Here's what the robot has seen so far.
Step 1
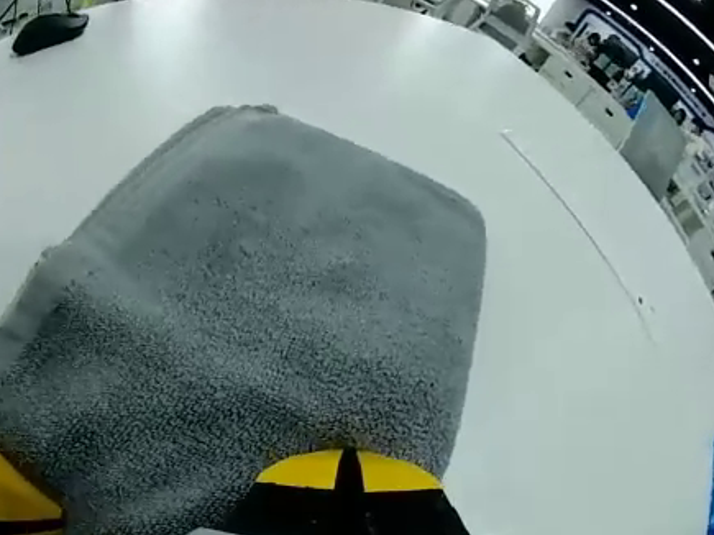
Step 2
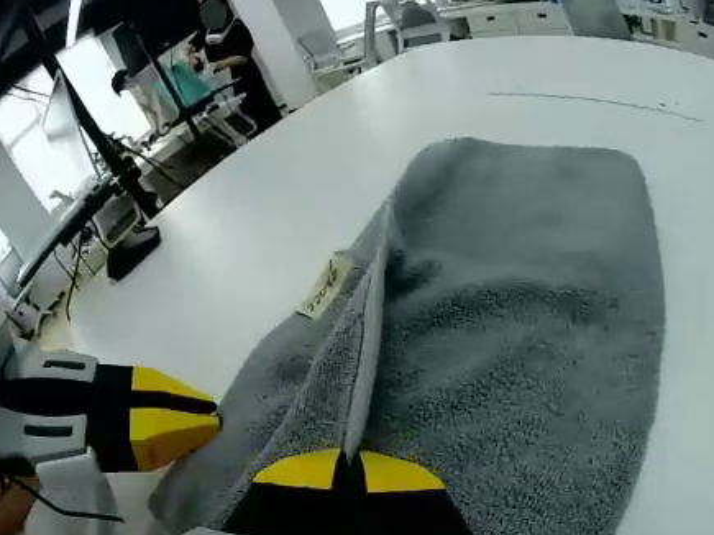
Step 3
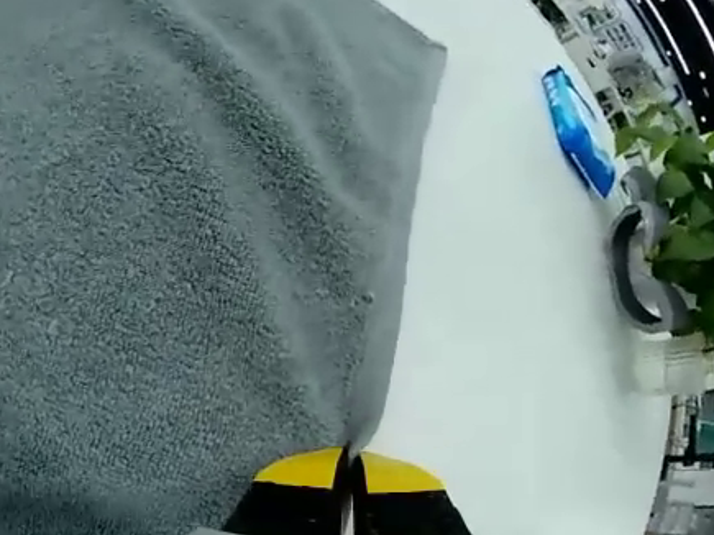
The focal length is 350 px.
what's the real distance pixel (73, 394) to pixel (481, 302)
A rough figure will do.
Approximately 7 inches.
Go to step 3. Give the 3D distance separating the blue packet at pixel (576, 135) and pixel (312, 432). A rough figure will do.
~16 inches
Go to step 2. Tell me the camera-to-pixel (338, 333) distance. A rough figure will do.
About 6 inches from the camera.
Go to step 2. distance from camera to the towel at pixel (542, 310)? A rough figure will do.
The camera is 5 inches from the towel at pixel (542, 310).
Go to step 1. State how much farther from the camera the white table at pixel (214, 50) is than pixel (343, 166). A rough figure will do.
by 2 inches
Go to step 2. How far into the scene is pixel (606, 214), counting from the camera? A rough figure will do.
About 6 inches.
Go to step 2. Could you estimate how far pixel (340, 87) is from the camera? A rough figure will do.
The depth is 30 inches.
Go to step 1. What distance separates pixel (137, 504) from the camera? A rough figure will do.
Estimated at 3 inches.
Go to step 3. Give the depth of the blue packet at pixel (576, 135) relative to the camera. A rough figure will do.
Close to 13 inches.
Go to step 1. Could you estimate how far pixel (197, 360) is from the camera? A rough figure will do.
About 4 inches from the camera.
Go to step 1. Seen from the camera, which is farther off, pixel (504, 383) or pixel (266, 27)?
Pixel (266, 27) is the more distant one.
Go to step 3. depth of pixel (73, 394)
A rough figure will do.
Close to 3 inches.
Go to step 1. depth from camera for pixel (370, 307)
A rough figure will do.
About 6 inches from the camera.
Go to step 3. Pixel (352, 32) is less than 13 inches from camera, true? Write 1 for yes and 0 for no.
1
